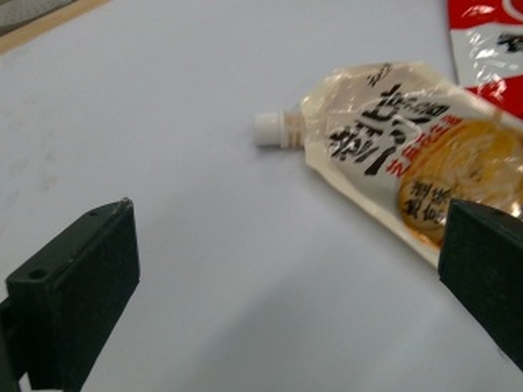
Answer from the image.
Is the breadth of the white cap located at (280,126) smaller than 50 mm? yep
Work out how far the white cap located at (280,126) is from the camera's viewpoint. 189 mm
